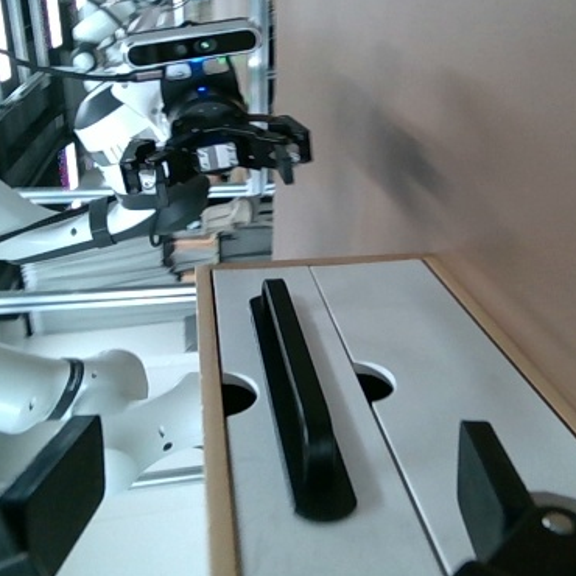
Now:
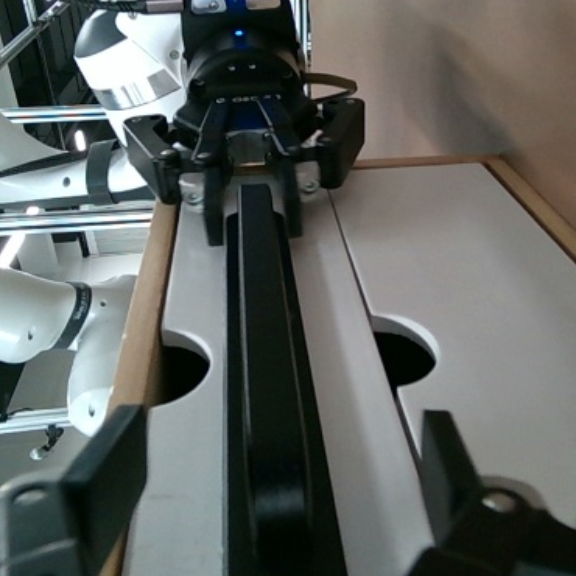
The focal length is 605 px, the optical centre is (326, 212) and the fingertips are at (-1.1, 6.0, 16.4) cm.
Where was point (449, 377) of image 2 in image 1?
[402, 397]
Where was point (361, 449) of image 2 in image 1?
[354, 435]
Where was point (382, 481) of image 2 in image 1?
[367, 451]
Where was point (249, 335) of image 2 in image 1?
[291, 361]
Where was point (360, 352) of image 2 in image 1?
[348, 385]
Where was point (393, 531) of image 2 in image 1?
[376, 473]
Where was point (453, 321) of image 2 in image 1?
[404, 364]
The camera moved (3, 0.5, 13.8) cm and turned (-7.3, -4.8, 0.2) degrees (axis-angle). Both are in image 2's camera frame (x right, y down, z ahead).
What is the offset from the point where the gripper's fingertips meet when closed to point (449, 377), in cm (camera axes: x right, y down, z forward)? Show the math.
Match in image 1: (402, 397)
Lens distortion: small
With the camera's turn undone = (402, 397) rotated by (7.3, 4.8, -0.2) degrees = (452, 317)
Shift in y = 317 - 377 = -60 px
Pixels from centre = 317 - 212 = 105 px
Depth = (focal length × move down - pixels from centre × move ahead) / shift = (605 × 0.5 - 105 × 13.8) / (-60) = (302.5 - 1449) / (-60) = -1146.5 / (-60) = 19.1 cm
Right of the camera = (x - centre x) × depth / focal length = (449 - 326) × 19.1 / 605 = 3.9 cm
Down from the camera = (y - centre y) × depth / focal length = (377 - 212) × 19.1 / 605 = 5.2 cm
From the fingertips = (right, down, depth) - fingertips = (3.9, 5.2, 19.1) - (-1.1, 6.0, 16.4) = (5.0, -0.8, 2.7) cm
If I closed now, would that point be between the fingertips? no
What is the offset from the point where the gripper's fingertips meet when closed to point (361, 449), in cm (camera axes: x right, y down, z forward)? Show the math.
Match in image 1: (354, 435)
Lens distortion: small
With the camera's turn undone = (354, 435) rotated by (7.3, 4.8, -0.2) degrees = (404, 352)
Shift in y = 352 - 449 = -97 px
Pixels from centre = 352 - 212 = 140 px
Depth = (focal length × move down - pixels from centre × move ahead) / shift = (605 × 0.5 - 140 × 13.8) / (-97) = (302.5 - 1932) / (-97) = -1629.5 / (-97) = 16.8 cm
Right of the camera = (x - centre x) × depth / focal length = (361 - 326) × 16.8 / 605 = 1.0 cm
Down from the camera = (y - centre y) × depth / focal length = (449 - 212) × 16.8 / 605 = 6.6 cm
From the fingertips = (right, down, depth) - fingertips = (1.0, 6.6, 16.8) - (-1.1, 6.0, 16.4) = (2.1, 0.6, 0.4) cm
If I closed now, would that point be between the fingertips? maybe
